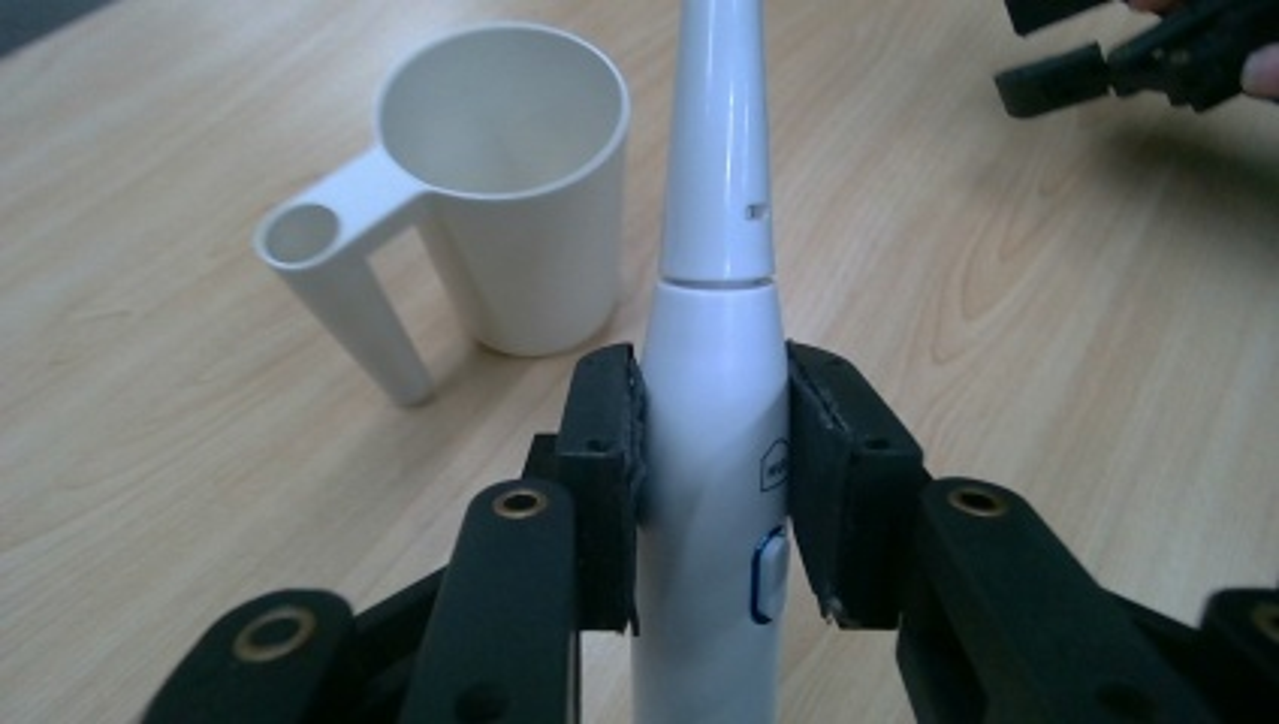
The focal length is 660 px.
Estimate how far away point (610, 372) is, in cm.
9.5
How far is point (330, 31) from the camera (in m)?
0.354
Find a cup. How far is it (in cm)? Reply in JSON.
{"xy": [490, 167], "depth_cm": 24.7}
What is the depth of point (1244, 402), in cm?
26.0
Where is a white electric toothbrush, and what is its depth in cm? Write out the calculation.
Position in the image: (713, 499)
Opposite edges: (643, 360), (785, 364)
Apparent size = √((785 - 643)² + (364 - 360)²) = 142 px
Real size ≈ 2.0 cm
Depth = focal length × real size / apparent size = 660 × 2.0 / 142 = 9.3 cm
